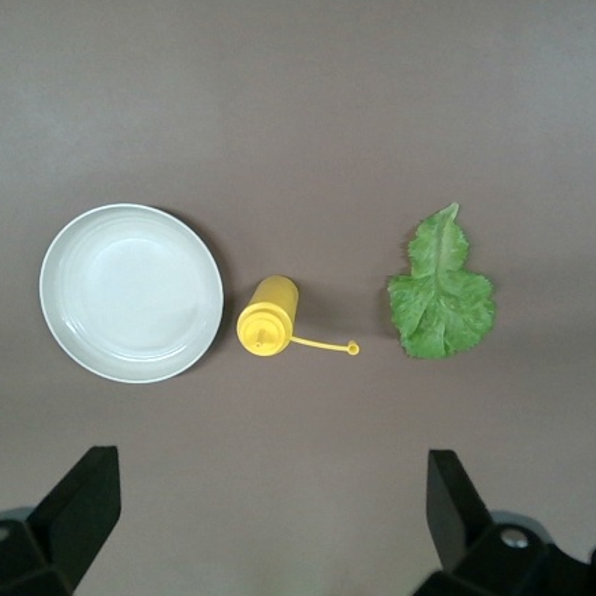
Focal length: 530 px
Operator: For someone opposite the camera, to bring the lettuce leaf closer to the yellow squeeze bottle at <265, 323>, should I say move it to your left or right?
[A] left
[B] right
Robot: [B]
Operator: Which direction would be a mistaken instruction for sliding from the yellow squeeze bottle at <265, 323> over to the lettuce leaf in this image, right or left?
[A] right
[B] left
Robot: [B]
